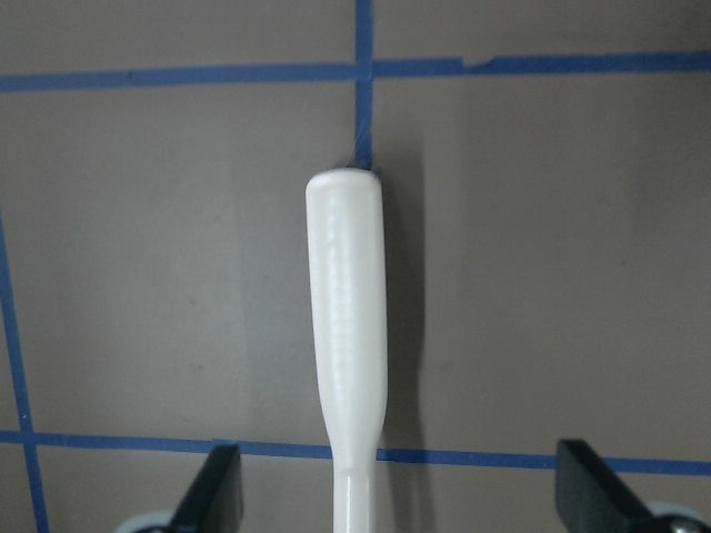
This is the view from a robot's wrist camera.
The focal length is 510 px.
### Robot, how far up or down in your own frame do you need to shift to line up with the brush seen at column 348, row 322?
(A) down 2.0 cm (B) up 2.0 cm
B

### What lateral offset separates the brush seen at column 348, row 322 from the gripper's fingertips?
Left 1.7 cm.

### If the end effector travels 20 cm straight along where it's pointed, does it stop short of the brush seen at column 348, row 322?
(A) Yes (B) No
B

